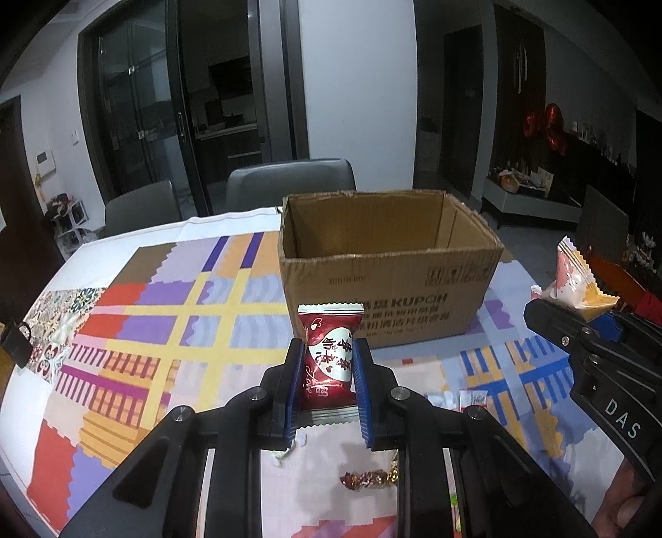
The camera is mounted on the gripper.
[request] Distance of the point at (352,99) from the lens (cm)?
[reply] I'd say 104.7 centimetres.
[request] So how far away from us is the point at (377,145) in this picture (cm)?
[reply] Looks like 121.5 centimetres.
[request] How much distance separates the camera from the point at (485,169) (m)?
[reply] Its depth is about 2.004 metres.
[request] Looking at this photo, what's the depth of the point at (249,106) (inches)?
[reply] The point at (249,106) sits about 106.6 inches away.
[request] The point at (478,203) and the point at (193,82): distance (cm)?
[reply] That's roughly 388.8 centimetres.
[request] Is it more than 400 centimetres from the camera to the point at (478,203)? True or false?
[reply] false
